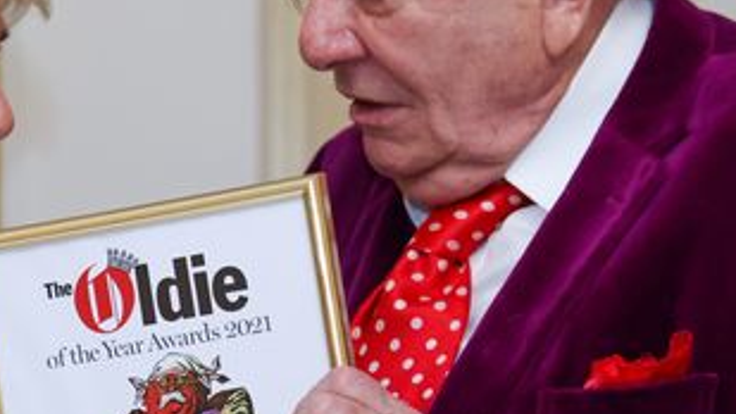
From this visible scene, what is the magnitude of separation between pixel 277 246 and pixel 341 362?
0.11 m

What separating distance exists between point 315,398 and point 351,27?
1.34 feet

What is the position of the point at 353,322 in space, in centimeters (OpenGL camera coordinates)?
(-1, -11, -230)

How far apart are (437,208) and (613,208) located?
0.21m

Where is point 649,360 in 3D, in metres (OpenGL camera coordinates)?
(0.25, -0.14, -2.06)

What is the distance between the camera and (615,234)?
211 cm

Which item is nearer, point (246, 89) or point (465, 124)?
point (465, 124)

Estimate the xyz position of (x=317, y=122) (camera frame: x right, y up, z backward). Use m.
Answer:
(-0.07, 0.12, -3.40)

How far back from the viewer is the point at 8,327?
6.58 ft

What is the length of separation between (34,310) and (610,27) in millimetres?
623

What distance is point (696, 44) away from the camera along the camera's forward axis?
7.26 feet

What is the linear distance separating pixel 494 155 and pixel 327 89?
4.00 feet

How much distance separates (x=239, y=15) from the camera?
134 inches

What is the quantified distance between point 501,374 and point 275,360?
222mm

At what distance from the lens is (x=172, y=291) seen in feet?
6.54

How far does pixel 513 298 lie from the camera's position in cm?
211

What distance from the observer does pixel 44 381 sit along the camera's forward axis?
2.00m

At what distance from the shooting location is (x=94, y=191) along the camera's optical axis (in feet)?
11.2

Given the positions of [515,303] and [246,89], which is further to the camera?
[246,89]

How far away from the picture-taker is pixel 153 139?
3.40 metres

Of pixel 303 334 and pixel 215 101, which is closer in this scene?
pixel 303 334
